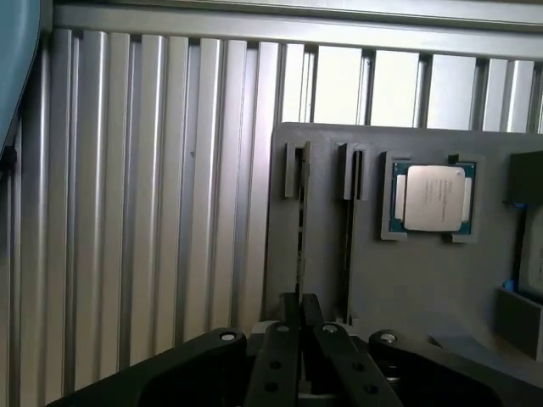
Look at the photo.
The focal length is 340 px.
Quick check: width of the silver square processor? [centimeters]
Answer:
That'd be about 3.8 cm.
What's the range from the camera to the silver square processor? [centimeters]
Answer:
21.2 cm.
